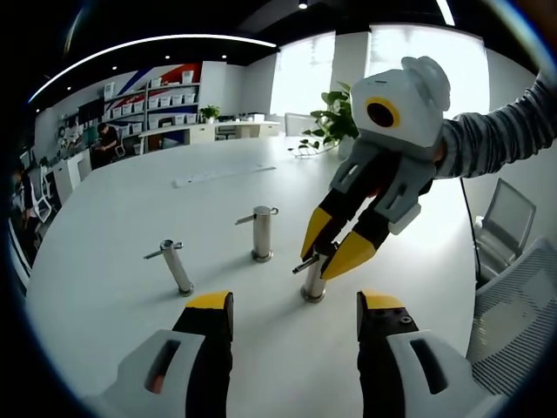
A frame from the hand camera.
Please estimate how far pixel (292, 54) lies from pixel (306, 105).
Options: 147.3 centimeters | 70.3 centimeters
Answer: 147.3 centimeters
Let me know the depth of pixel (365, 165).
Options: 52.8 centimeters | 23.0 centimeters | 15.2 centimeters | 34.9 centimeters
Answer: 15.2 centimeters
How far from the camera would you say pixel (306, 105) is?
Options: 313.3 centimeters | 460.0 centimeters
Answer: 313.3 centimeters
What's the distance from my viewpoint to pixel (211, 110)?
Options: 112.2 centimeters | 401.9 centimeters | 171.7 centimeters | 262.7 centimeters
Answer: 262.7 centimeters
